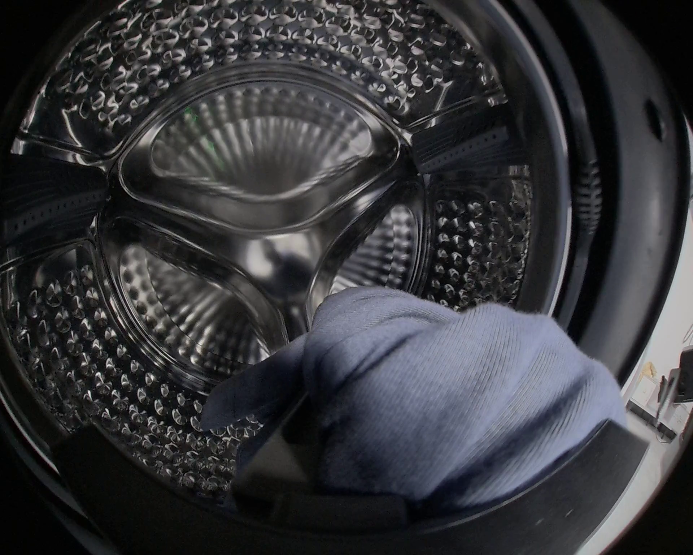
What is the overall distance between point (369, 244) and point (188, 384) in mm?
351

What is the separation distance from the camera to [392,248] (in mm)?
323

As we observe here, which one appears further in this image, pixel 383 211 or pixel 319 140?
pixel 383 211

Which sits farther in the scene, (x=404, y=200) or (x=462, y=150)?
(x=404, y=200)

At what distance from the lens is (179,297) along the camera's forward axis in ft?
0.618

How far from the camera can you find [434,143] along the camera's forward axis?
20.5cm

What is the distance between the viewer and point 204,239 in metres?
0.177

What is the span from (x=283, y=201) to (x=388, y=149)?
6.83 inches

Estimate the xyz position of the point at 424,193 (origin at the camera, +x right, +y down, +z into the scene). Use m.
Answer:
(0.131, -0.139, 0.286)

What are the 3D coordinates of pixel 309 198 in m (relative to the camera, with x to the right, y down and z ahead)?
(-0.043, -0.092, 0.211)

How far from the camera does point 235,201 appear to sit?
0.180m

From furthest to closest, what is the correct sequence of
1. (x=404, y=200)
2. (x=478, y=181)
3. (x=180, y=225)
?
(x=404, y=200) > (x=478, y=181) > (x=180, y=225)

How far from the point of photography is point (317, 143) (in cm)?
20.4

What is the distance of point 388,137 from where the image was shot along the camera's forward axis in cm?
23.8

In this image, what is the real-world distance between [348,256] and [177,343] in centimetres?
27.6

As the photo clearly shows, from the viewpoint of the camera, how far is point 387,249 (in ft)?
1.036

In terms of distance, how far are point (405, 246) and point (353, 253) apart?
12.1 cm
